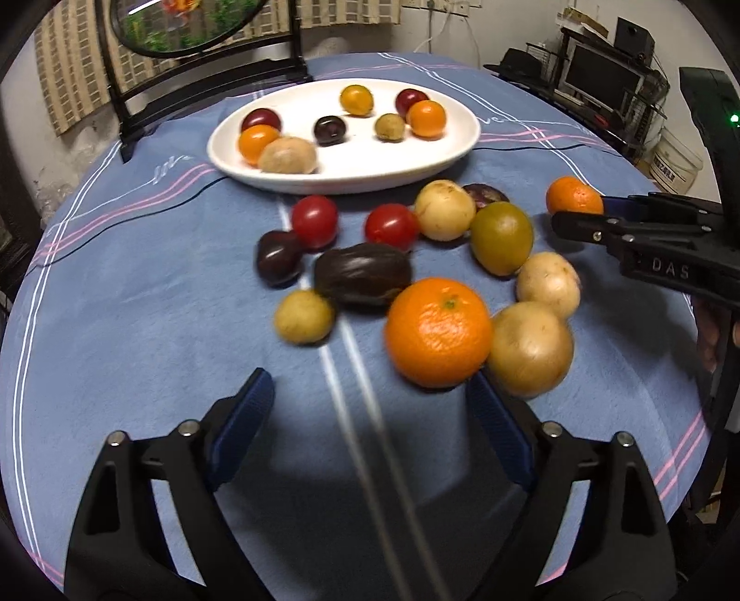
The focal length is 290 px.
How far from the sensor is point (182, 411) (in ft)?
0.36

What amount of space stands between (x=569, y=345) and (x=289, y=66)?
57.0 centimetres

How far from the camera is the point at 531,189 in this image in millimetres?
211

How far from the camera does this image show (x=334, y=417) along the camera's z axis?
0.378ft

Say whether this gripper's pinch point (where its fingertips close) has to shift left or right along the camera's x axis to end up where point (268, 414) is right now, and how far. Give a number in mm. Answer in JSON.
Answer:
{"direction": "left", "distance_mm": 46}

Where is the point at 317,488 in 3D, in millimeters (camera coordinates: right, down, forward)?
(-22, 81, 96)

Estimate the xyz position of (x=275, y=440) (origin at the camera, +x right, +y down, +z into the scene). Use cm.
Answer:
(-4.1, 6.4, 10.8)

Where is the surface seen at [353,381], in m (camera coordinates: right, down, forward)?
(-0.008, 0.040, 0.124)

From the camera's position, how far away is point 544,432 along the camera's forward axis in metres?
0.07

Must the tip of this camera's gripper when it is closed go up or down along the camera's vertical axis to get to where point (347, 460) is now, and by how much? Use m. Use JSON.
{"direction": "down", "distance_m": 0.035}

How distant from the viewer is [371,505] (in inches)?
3.63

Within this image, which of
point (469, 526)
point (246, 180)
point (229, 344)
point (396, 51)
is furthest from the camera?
point (396, 51)

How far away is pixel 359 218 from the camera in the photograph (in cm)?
18.4

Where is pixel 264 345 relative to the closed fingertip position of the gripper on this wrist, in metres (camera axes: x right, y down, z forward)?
(-0.052, -0.009, 0.003)

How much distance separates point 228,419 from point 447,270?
13.4 centimetres

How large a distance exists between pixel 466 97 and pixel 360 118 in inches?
7.67

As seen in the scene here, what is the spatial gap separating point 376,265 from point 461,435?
83 millimetres

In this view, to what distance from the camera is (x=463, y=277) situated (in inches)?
6.20

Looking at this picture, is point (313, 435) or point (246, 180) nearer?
point (313, 435)

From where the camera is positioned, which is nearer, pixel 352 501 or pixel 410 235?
pixel 352 501

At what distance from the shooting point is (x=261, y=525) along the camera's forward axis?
0.08m

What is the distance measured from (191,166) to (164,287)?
0.465 feet

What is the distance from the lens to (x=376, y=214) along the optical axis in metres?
0.15

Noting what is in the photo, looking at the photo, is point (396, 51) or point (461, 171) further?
point (396, 51)

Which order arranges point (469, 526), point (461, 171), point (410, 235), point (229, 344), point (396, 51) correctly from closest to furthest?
point (469, 526) < point (229, 344) < point (410, 235) < point (461, 171) < point (396, 51)

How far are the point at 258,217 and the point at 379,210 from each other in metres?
0.09

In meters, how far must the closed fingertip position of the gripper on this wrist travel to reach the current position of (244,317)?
0.07
